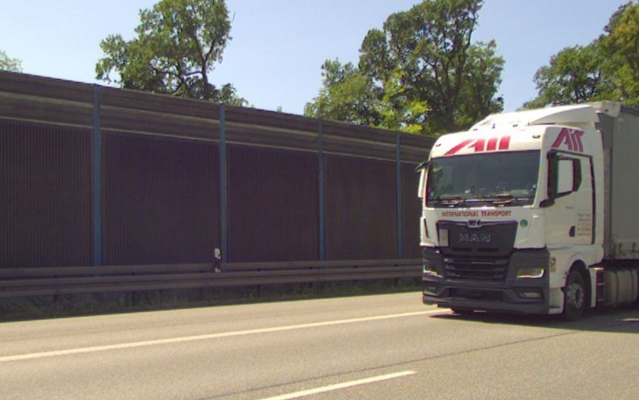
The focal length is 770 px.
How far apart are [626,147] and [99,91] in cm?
1108

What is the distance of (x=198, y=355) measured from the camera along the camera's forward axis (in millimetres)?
9408

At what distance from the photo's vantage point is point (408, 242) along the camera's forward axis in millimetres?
26509

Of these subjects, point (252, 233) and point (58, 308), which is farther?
point (252, 233)

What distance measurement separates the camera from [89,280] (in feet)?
50.1

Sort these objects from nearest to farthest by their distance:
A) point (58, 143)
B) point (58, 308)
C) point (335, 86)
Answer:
point (58, 308) < point (58, 143) < point (335, 86)

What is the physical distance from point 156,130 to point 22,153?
3.84 meters

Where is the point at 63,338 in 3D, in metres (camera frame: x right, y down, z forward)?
(-3.66, 1.92, 10.66)

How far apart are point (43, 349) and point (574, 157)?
31.2 ft

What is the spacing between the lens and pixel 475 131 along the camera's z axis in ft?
50.5

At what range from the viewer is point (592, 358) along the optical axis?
995 centimetres

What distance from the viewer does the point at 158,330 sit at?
470 inches

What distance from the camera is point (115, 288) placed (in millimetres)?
15717

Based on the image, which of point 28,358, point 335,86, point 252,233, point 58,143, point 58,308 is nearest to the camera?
point 28,358

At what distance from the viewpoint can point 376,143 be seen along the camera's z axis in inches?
1007

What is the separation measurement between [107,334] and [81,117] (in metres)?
7.17

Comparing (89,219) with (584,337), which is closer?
(584,337)

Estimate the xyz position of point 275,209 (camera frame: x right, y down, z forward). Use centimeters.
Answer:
(-127, 26, 2166)

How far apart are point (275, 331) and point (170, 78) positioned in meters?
59.7

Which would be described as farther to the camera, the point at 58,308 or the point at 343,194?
the point at 343,194

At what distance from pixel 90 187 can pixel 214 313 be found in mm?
4444

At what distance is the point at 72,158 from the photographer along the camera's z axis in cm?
1664

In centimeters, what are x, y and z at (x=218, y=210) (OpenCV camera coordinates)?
(-266, 26, 1999)
